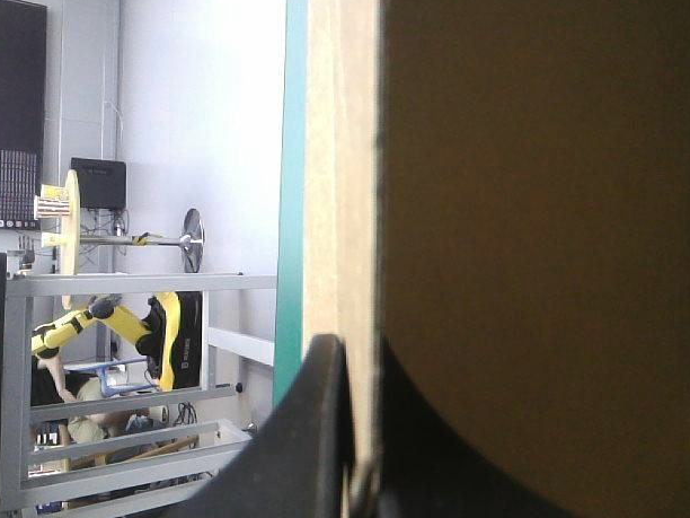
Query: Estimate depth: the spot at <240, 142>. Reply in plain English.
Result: Roughly 2.58 m from the viewpoint.
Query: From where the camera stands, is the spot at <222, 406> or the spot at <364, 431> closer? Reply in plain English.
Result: The spot at <364, 431> is closest.
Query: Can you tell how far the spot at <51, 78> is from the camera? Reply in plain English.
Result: About 4.00 m from the camera.
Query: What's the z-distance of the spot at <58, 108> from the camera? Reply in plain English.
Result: The depth is 4.03 m.
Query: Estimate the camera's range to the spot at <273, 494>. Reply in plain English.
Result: Around 0.07 m.
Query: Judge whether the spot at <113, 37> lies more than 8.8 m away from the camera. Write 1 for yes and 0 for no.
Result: 0
